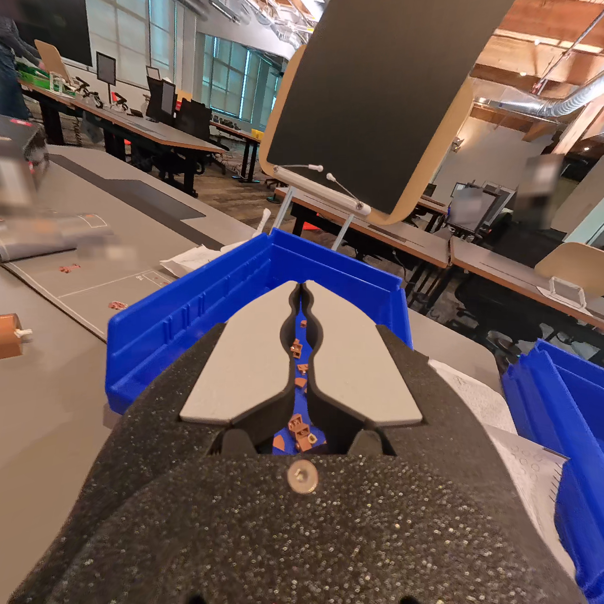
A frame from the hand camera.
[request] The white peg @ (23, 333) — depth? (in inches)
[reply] It's about 9.1in away.
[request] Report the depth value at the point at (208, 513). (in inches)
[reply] Roughly 1.7in from the viewpoint.
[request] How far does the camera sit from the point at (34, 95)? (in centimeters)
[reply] 269.1cm from the camera.
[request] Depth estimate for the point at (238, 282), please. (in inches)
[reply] The camera is 12.9in from the point at (238, 282).
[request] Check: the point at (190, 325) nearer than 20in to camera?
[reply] yes
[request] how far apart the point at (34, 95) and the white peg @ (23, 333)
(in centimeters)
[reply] I'd say 420.6cm.
